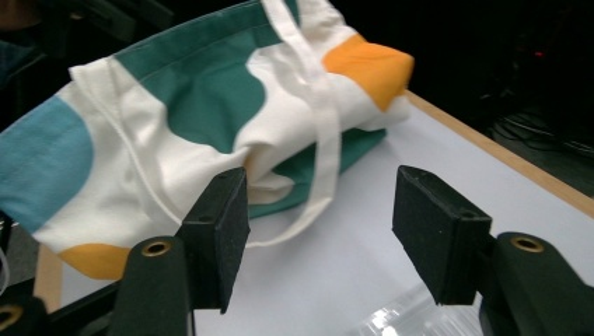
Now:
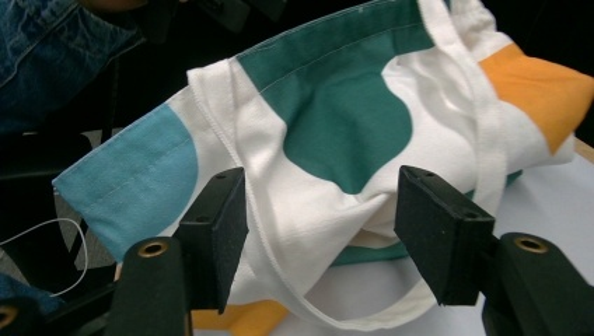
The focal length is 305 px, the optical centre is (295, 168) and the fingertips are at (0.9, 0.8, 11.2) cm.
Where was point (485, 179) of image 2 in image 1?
[322, 129]
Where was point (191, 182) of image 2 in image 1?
[88, 156]
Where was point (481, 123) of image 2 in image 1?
[313, 89]
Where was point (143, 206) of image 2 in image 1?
[48, 181]
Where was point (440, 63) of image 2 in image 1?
[292, 51]
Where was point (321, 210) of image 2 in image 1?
[198, 164]
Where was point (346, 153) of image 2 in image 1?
[221, 124]
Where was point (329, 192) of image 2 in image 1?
[206, 152]
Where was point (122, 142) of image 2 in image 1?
[20, 129]
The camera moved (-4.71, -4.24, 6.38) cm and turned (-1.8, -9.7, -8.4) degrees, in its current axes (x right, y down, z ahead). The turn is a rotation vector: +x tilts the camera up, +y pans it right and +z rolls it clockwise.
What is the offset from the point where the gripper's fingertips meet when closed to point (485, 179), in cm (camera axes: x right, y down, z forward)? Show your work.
Match in image 1: (322, 129)
Lens distortion: small
With the camera's turn undone = (322, 129) rotated by (1.8, 9.7, 8.4) degrees = (382, 126)
Parallax in x = 382 - 485 = -103 px
Pixels from centre = 382 - 295 = 87 px
Depth = (focal length * move right - pixels from centre * move ahead) / parallax = (305 * (-4.71) - 87 * 6.38) / (-103) = (-1436.55 - 555.06) / (-103) = -1991.61 / (-103) = 19.3 cm
Right of the camera = (x - centre x) * depth / focal length = (485 - 295) * 19.3 / 305 = 12.0 cm
Down from the camera = (y - centre y) * depth / focal length = (179 - 168) * 19.3 / 305 = 0.7 cm
From the fingertips = (right, down, depth) - fingertips = (12.0, 0.7, 19.3) - (0.9, 0.8, 11.2) = (11.1, -0.1, 8.1) cm
If I closed now, would that point be between the fingertips? no
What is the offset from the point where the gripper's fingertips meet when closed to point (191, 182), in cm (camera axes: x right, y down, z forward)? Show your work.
Match in image 1: (88, 156)
Lens distortion: small
With the camera's turn undone = (88, 156) rotated by (1.8, 9.7, 8.4) degrees = (160, 124)
Parallax in y = 124 - 182 = -58 px
Pixels from centre = 124 - 168 = -44 px
Depth = (focal length * move down - pixels from centre * move ahead) / parallax = (305 * (-4.24) - (-44) * 6.38) / (-58) = (-1293.2 - (-280.72)) / (-58) = -1012.48 / (-58) = 17.5 cm
Right of the camera = (x - centre x) * depth / focal length = (191 - 295) * 17.5 / 305 = -6.0 cm
Down from the camera = (y - centre y) * depth / focal length = (182 - 168) * 17.5 / 305 = 0.8 cm
From the fingertips = (right, down, depth) - fingertips = (-6.0, 0.8, 17.5) - (0.9, 0.8, 11.2) = (-6.9, 0.0, 6.3) cm
If I closed now, would that point be between the fingertips? no
